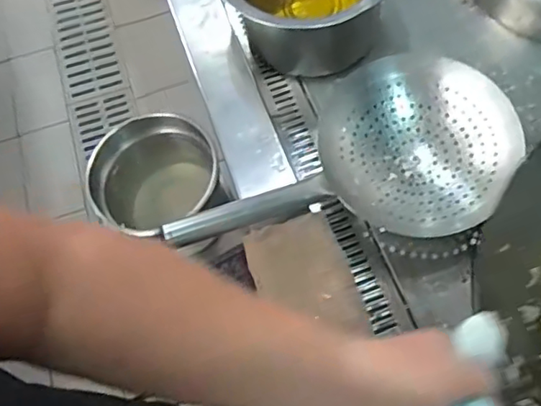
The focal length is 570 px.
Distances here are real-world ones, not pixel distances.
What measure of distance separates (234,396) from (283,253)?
0.881 ft

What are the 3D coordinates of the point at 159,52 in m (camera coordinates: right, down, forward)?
(-0.335, -0.456, 1.694)

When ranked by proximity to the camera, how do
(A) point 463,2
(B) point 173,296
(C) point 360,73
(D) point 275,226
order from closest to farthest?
(B) point 173,296 < (D) point 275,226 < (C) point 360,73 < (A) point 463,2

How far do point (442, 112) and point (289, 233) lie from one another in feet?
0.894

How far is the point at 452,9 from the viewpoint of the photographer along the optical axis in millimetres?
894

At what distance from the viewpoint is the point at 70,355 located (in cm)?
37.5

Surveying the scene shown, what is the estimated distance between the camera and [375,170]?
0.749 m

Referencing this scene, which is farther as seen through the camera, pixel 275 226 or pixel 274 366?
pixel 275 226

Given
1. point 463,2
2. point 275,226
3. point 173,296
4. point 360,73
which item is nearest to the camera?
point 173,296

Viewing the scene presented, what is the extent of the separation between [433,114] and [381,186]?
5.13 inches

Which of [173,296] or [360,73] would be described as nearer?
[173,296]

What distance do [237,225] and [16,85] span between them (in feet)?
4.342

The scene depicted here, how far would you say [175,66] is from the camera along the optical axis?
168.1 cm

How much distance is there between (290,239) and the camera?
684 mm

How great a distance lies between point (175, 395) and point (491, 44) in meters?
0.706

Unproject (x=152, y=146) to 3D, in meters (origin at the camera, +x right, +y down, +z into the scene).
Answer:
(-0.240, -0.119, 1.168)

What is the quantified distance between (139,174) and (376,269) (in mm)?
623

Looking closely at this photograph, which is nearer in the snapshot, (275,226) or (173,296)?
(173,296)

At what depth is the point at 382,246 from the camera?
74.8 cm

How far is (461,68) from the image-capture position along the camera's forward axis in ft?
2.401

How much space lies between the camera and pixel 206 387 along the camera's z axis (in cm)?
41.3

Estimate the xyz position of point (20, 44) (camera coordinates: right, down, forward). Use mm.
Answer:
(-770, -491, 1750)

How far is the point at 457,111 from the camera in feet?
2.448
